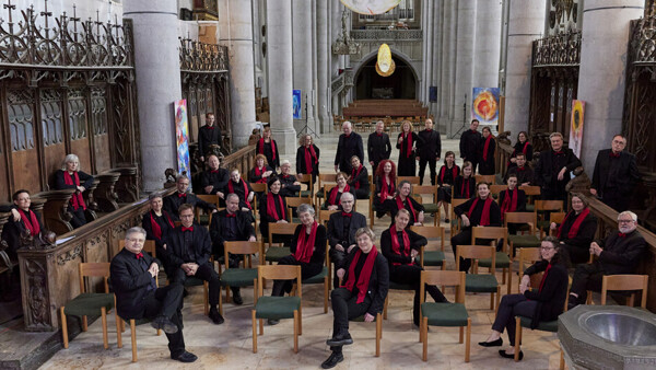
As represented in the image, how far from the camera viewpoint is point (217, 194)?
11.1 meters

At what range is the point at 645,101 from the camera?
10.6 m

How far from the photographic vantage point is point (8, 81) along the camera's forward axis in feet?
28.9

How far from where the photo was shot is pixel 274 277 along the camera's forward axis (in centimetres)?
721

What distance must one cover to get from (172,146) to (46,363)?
5.71 metres

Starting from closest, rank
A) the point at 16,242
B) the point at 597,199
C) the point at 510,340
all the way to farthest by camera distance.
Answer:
1. the point at 510,340
2. the point at 16,242
3. the point at 597,199

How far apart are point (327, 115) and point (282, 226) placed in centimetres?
2267

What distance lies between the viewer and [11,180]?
8859 millimetres

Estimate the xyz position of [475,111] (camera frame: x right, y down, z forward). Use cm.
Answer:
(492, -247, 2098)

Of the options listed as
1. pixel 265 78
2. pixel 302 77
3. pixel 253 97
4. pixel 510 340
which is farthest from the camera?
pixel 265 78

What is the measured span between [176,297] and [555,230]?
540 centimetres

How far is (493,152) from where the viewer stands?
559 inches

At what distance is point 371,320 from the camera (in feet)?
21.9

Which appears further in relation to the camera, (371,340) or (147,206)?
(147,206)

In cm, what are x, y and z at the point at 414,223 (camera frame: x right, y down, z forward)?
(130, 58, 939)

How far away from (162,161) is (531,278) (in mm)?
7119

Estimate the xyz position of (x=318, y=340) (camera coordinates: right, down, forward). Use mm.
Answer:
(-106, 1774, 7137)

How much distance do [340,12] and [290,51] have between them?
2188 cm

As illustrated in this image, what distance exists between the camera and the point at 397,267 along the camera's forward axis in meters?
7.56

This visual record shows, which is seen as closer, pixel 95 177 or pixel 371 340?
pixel 371 340

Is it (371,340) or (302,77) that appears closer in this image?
(371,340)

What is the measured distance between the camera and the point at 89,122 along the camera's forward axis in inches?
440

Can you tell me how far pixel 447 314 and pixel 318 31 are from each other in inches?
1046
